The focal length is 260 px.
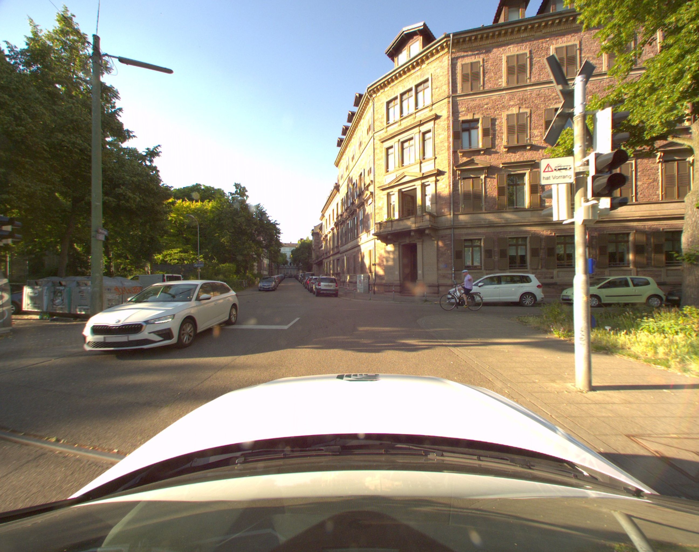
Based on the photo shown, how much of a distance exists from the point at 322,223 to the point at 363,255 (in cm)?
3543

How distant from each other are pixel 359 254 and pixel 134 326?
72.8 ft

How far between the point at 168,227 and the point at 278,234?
65.0ft

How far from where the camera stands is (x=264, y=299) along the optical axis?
14825mm

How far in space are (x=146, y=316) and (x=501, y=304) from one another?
13.1 metres

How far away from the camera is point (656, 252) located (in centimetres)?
1486

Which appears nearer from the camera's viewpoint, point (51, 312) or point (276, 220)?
point (51, 312)

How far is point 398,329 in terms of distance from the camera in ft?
22.3

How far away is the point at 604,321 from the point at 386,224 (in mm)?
14428

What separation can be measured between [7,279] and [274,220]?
104 feet

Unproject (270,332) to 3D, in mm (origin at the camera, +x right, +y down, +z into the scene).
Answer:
(-2105, 1428, 6543)

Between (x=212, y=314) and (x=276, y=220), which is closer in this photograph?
(x=212, y=314)

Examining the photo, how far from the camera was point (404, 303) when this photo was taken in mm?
12896

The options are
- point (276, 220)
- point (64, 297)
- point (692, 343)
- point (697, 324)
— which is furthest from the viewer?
point (276, 220)

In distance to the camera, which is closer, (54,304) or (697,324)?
(697,324)

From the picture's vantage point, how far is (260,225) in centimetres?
3741

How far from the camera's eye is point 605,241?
50.3 feet

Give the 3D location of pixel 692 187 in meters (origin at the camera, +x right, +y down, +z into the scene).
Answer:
(9.87, -2.50, 7.63)

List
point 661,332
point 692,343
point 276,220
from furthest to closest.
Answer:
point 276,220
point 661,332
point 692,343

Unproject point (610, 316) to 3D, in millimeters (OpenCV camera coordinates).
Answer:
(6450, 1040, 6591)

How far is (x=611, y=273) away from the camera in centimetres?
1254

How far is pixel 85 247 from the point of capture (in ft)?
104

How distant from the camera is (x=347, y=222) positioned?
3152 cm
